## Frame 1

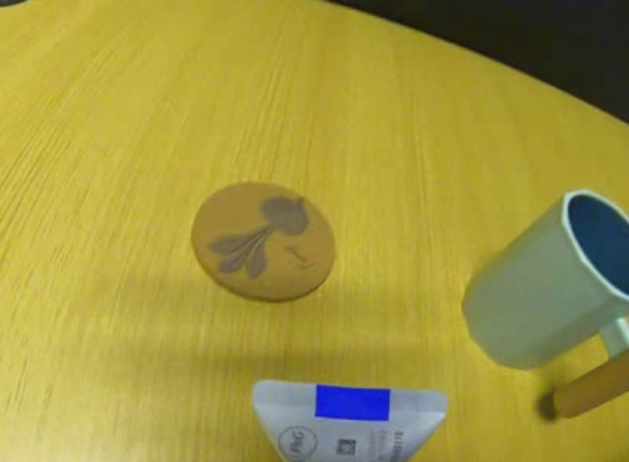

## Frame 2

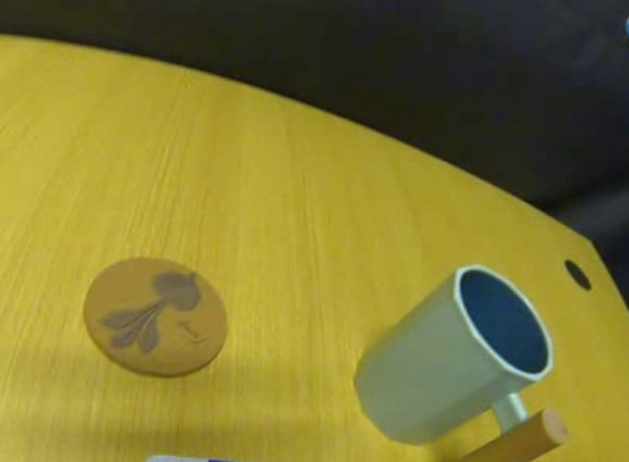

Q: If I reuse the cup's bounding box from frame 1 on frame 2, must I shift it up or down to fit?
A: down
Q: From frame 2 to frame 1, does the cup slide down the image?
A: no
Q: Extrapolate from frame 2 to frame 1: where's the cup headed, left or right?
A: right
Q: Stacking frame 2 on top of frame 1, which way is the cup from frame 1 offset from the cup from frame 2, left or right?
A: right
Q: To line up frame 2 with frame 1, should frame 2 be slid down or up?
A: up
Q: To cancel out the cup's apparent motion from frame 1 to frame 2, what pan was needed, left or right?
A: left
